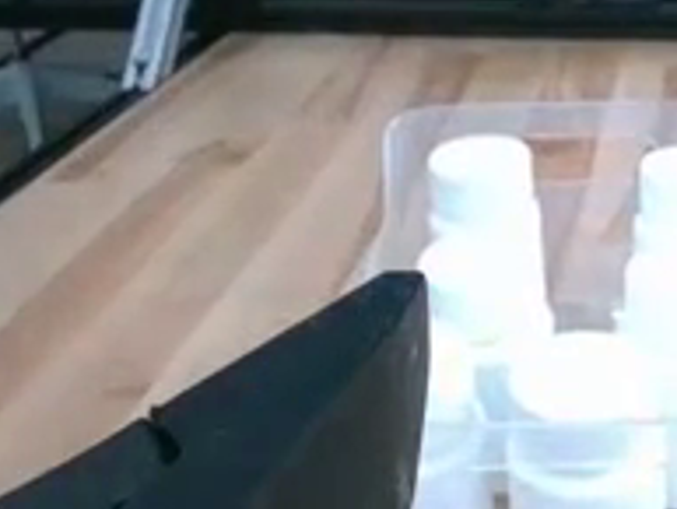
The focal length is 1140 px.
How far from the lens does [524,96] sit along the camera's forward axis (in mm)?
642

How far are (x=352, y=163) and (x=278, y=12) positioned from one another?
24.2 cm

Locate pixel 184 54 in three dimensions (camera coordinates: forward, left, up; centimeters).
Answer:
(76.8, 9.4, 12.9)

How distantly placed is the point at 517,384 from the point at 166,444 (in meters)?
0.202

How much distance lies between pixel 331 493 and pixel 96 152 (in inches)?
22.34

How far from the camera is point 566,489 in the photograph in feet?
0.837

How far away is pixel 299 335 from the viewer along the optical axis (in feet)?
0.310

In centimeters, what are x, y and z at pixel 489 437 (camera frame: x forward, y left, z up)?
(25.5, -3.4, -4.0)

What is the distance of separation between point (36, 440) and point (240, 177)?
20.4 centimetres

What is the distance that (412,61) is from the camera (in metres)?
0.712

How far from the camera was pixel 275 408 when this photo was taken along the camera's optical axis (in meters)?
0.081

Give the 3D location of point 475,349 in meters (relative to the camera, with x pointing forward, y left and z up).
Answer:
(0.290, -0.035, -0.024)

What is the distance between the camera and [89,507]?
0.228 feet

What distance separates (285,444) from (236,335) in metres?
0.378

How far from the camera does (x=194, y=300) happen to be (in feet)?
1.578

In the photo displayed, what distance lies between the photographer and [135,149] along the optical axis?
2.075 ft

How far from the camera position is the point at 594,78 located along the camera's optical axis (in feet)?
2.147
